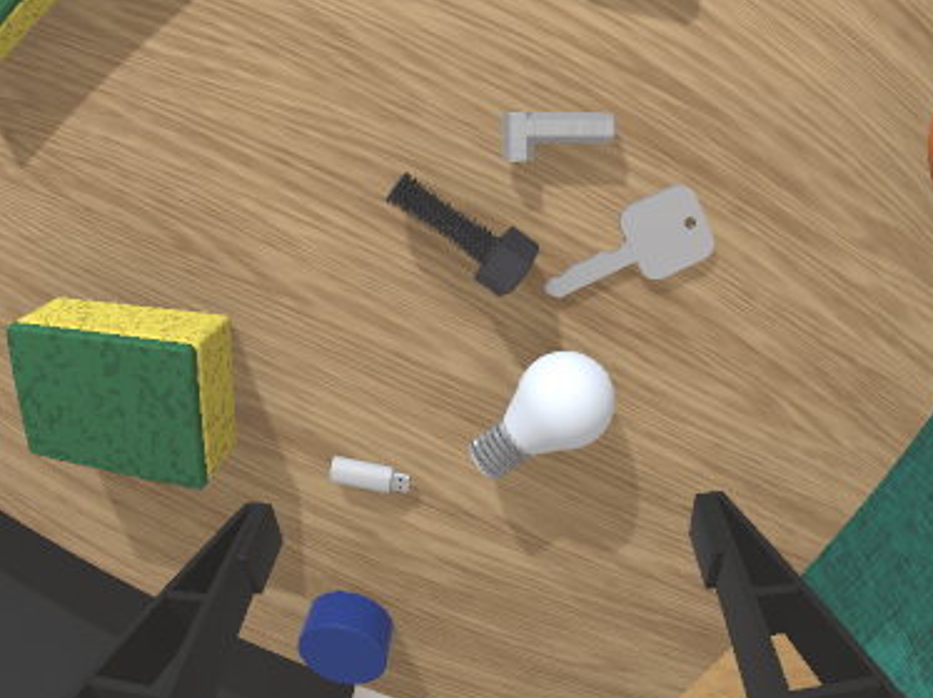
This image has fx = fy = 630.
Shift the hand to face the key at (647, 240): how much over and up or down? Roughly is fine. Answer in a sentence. Lining up the fingers on the key at (647, 240) means moving them 50 mm to the right and 21 mm up.
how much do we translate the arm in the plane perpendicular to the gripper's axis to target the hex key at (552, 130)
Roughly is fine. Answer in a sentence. To center the hex key at (552, 130) on the tool axis, the gripper moves 17 mm to the right and 57 mm up.
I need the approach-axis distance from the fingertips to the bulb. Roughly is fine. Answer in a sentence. Projected onto the approach axis, the distance from the fingertips to the bulb comes to 82 mm.
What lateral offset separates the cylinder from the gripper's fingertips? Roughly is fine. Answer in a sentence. The lateral shift required before the jaws line up with the cylinder is 69 mm to the left.
